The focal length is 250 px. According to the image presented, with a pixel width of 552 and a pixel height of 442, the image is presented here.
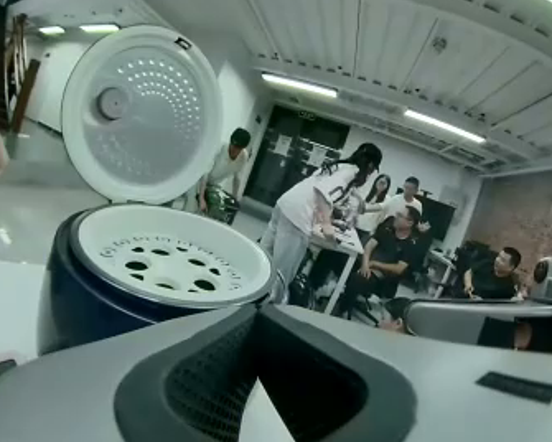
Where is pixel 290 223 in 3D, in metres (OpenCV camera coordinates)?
(0.096, 0.017, 1.612)

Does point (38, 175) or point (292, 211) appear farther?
point (38, 175)

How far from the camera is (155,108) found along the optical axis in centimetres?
32.0

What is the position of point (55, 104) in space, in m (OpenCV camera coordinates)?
(-4.016, -1.999, 3.210)

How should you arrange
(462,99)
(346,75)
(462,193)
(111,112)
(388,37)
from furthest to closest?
(462,193) → (346,75) → (462,99) → (388,37) → (111,112)

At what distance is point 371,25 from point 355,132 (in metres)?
2.39

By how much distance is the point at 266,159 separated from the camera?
4.57m

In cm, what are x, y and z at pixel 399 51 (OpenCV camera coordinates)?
(146.3, -187.8, 231.2)

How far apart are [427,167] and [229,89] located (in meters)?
3.81

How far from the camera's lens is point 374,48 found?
2430mm

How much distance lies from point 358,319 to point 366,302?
17.8 centimetres

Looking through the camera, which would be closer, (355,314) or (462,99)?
(355,314)

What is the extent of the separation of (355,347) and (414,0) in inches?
92.61

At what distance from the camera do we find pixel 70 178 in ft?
8.61

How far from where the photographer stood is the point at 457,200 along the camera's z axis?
14.006 ft

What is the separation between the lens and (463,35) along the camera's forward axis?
1.61 m

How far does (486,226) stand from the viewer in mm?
3899

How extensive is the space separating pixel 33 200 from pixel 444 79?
484.0 centimetres

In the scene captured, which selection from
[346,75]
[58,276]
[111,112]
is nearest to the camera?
[58,276]

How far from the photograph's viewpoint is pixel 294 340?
0.296ft

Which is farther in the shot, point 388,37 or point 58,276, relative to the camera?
point 388,37

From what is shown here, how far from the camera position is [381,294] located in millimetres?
2309

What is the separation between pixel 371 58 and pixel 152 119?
3.31 meters
